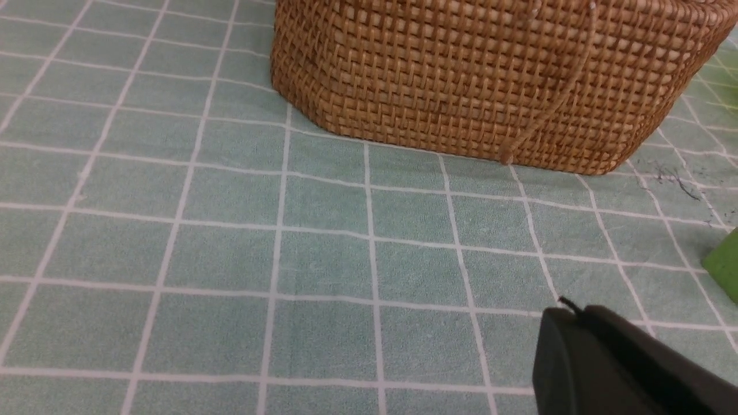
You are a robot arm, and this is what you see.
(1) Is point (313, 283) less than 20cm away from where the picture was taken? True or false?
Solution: false
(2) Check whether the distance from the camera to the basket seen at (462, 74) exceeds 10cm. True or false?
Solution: true
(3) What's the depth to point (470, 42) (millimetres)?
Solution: 277mm
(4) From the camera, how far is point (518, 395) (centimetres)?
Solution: 22.1cm
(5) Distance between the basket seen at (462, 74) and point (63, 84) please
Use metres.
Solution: 0.225m
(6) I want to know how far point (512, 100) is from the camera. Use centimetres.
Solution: 30.1cm
